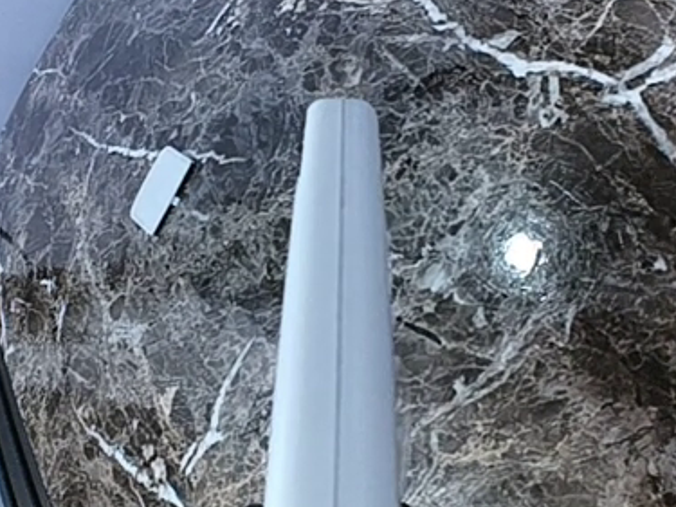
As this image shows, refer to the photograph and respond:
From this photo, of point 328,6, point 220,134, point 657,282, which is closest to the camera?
point 657,282

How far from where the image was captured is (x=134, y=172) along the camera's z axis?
1.275 feet

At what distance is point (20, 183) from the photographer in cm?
55.8

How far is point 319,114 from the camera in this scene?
12.7 centimetres

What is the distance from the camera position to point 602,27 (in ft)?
0.639

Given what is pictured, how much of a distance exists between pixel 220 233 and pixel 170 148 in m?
0.082

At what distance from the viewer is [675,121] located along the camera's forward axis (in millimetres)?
169

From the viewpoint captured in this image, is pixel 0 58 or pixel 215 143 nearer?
pixel 215 143

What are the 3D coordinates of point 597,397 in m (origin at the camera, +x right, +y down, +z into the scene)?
(0.073, 0.041, 0.161)

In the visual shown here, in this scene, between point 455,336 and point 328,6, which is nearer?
point 455,336

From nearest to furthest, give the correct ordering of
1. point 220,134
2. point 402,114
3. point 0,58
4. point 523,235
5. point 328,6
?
point 523,235
point 402,114
point 328,6
point 220,134
point 0,58

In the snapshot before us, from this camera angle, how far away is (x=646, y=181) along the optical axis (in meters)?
0.170

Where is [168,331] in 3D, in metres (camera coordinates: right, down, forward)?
(-0.086, 0.040, 0.304)

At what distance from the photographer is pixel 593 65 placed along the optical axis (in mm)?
194

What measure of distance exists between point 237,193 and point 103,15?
1.250 feet

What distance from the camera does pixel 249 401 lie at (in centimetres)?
25.2

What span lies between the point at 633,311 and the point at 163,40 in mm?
390

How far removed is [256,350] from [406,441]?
0.278ft

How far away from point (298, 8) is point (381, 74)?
0.096 m

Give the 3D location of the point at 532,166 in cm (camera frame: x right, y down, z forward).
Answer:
(6.6, -2.9, 19.9)

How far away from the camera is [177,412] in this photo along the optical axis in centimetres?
28.0

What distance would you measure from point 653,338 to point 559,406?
0.110ft

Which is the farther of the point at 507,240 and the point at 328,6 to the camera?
the point at 328,6
